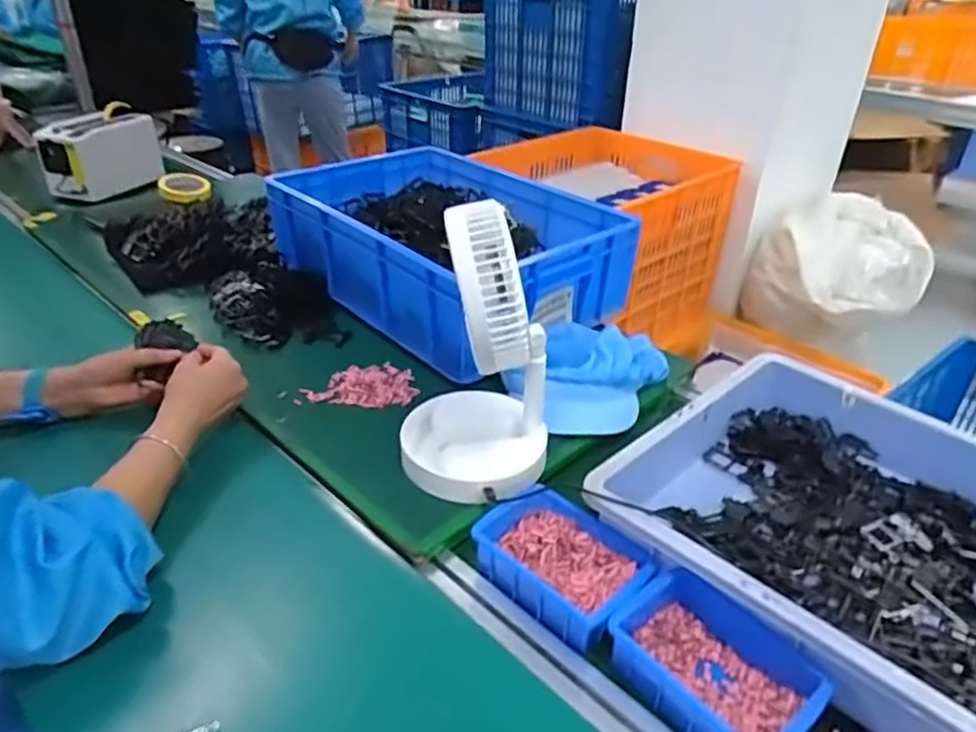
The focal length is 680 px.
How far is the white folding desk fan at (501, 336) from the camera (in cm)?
69.7
